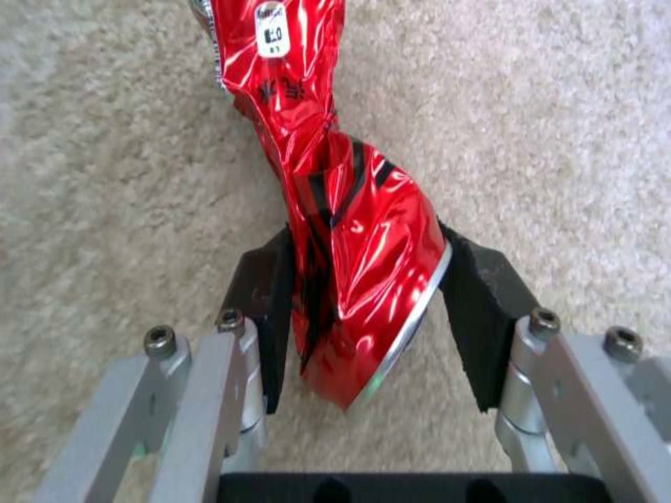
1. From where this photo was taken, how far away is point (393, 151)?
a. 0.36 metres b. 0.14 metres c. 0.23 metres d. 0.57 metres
b
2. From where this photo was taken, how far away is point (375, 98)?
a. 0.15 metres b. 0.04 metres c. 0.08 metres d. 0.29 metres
a
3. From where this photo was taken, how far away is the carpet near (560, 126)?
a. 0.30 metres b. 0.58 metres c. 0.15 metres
c
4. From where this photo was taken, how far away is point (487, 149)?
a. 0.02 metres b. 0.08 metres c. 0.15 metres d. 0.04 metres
c
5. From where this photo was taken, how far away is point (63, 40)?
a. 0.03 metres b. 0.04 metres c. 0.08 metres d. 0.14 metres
d
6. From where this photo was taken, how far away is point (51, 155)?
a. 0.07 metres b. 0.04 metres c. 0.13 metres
c
